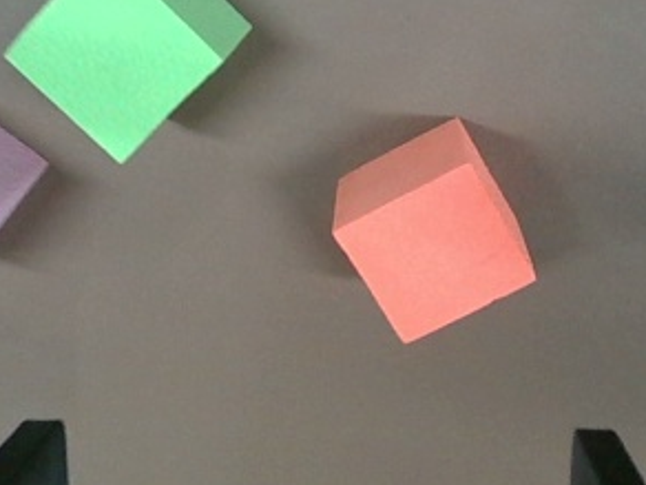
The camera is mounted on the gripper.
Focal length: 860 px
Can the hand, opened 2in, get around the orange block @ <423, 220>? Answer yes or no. No.
